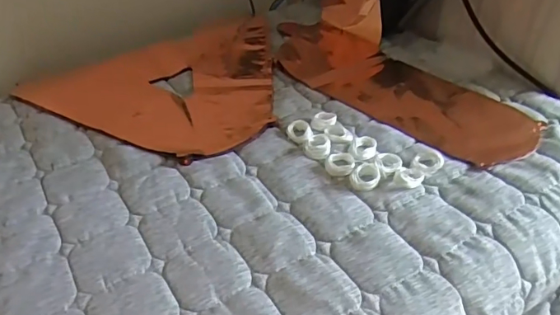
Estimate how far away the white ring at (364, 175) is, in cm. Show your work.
Edges: (348, 176), (381, 176)
Actual size ≈ 3.2 cm
Size in the image = 381 - 348 = 33 px
Focal length ≈ 470 px
Distance from the camera = focal length * actual size / size in the image = 470 * 3.2 / 33 = 45.6 cm
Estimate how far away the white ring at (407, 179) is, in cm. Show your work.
Edges: (393, 175), (423, 180)
Actual size ≈ 3.0 cm
Size in the image = sqrt((423 - 393)^2 + (180 - 175)^2) = 30 px
Distance from the camera = focal length * actual size / size in the image = 470 * 3.0 / 30 = 47.0 cm
